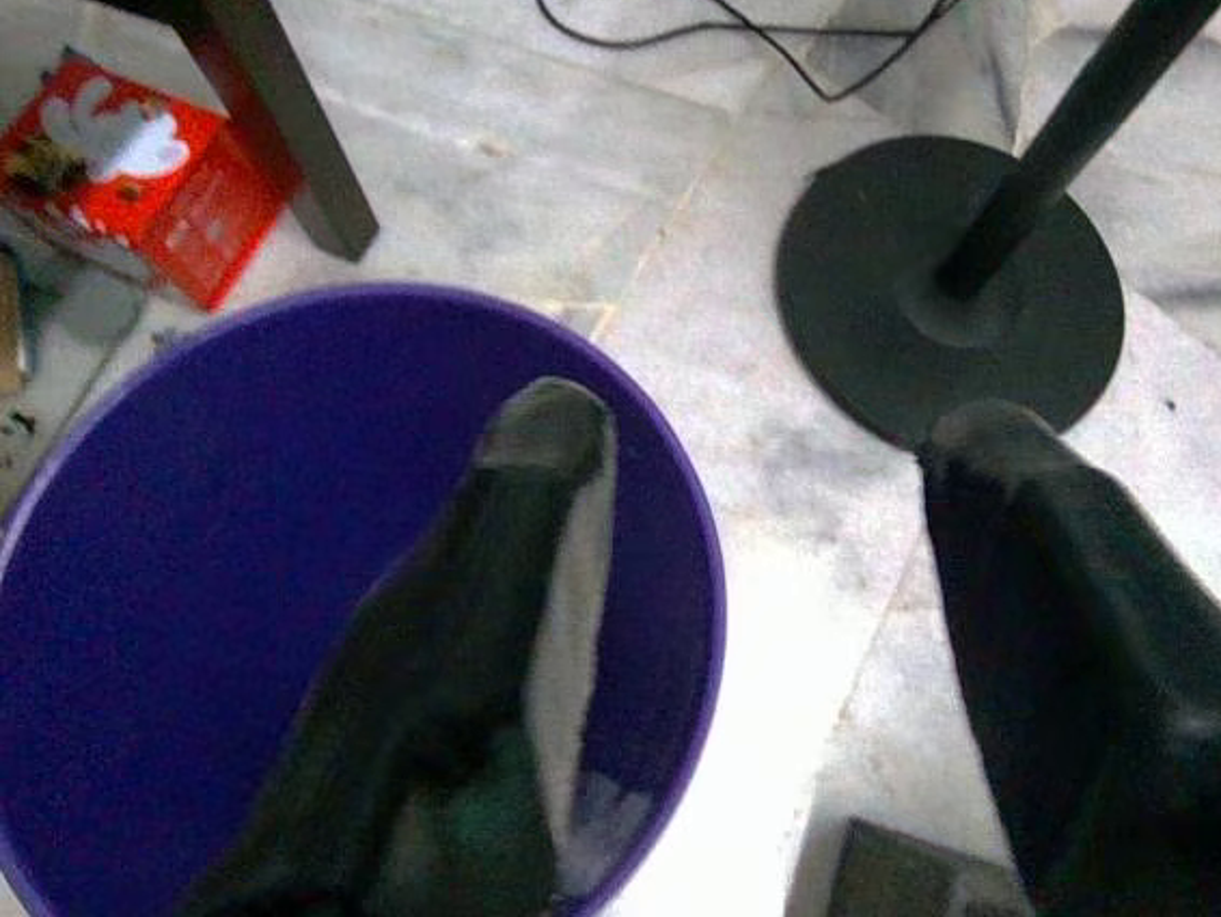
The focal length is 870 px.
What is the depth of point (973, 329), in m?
0.711
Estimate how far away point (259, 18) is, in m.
0.478
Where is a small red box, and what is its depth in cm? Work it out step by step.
Position in the image: (136, 178)
Opposite edges: (100, 261), (175, 101)
Apparent span = √((175 − 100)² + (261 − 101)²) = 177 px
True span ≈ 12.5 cm
Depth = focal length × true span / apparent span = 870 × 12.5 / 177 = 61.4 cm
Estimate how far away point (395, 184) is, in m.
0.720
